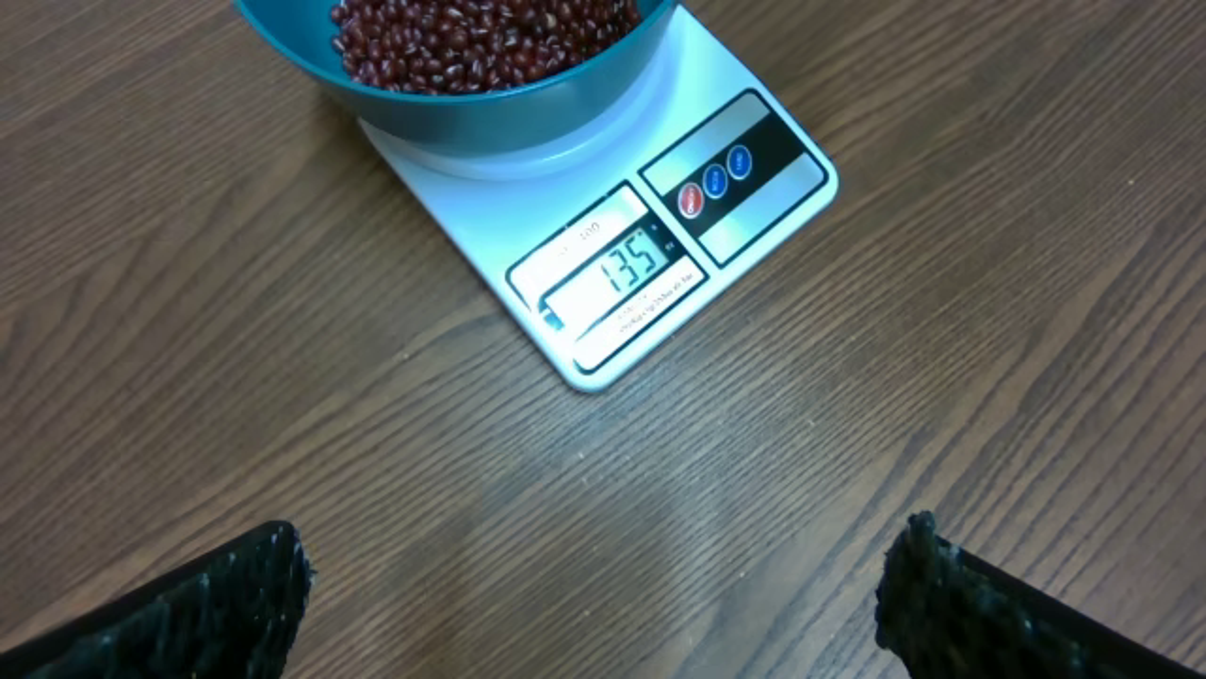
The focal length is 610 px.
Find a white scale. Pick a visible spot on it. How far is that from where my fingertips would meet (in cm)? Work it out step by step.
Where the fingertips would meet: pixel (600, 558), depth ~ 9.5 cm
White scale: pixel (609, 223), depth ~ 26.0 cm
Forward = object depth - fingertip depth = 26.0 - 9.5 = 16.5 cm
Right of the fingertips ~ 0.2 cm
Down from the fingertips ~ -8.4 cm
Distance = sqrt(forward**2 + right**2 + down**2) = sqrt(16.5**2 + 0.2**2 + (-8.4)**2) = 18.5 cm
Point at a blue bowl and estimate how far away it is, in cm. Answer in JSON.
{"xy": [496, 121], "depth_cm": 19.8}
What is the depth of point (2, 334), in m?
0.270
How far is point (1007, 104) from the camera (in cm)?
29.7
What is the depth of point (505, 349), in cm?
26.7
